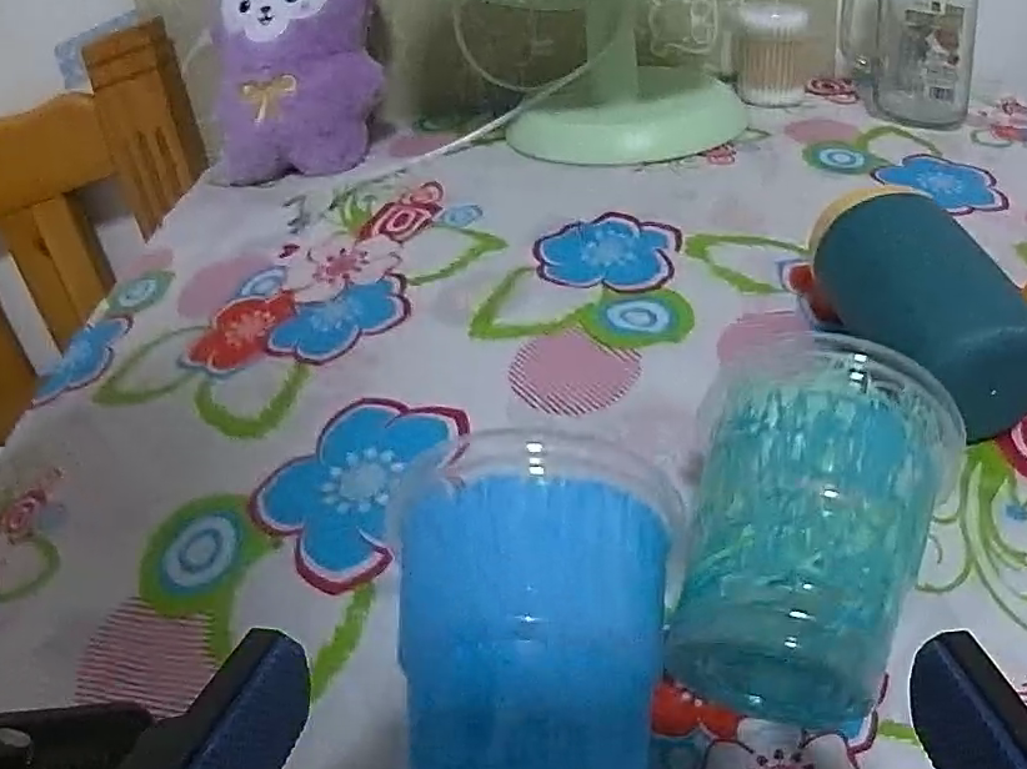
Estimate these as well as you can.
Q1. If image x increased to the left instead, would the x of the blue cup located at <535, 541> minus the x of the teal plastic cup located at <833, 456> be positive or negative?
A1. positive

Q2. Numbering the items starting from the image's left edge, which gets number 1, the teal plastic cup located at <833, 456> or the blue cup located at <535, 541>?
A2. the blue cup

